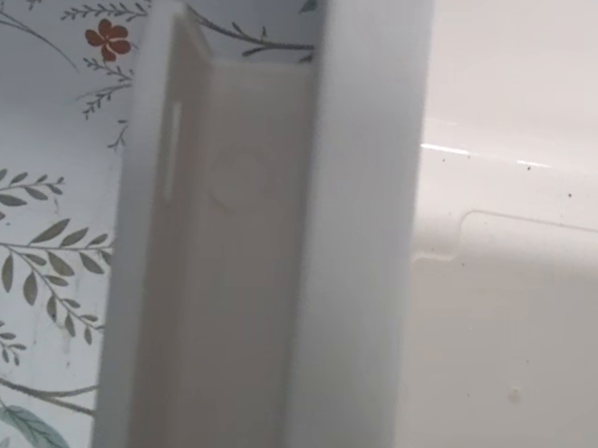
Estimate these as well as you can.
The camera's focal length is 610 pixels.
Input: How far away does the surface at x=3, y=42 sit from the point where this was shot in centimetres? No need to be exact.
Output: 25 centimeters.
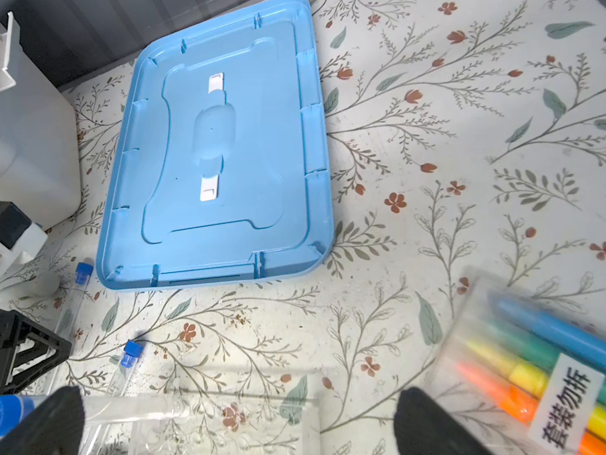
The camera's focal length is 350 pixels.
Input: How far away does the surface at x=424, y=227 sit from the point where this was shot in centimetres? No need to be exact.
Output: 30 centimeters.
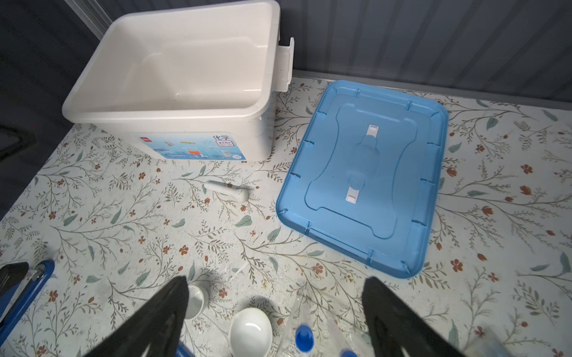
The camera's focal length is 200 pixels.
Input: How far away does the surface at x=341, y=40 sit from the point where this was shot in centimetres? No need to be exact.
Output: 44 centimeters.
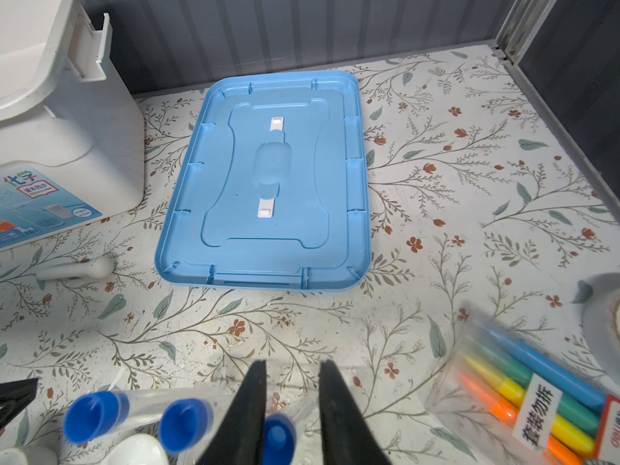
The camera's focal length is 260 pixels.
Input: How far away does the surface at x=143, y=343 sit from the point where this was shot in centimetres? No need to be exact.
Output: 27 centimeters.
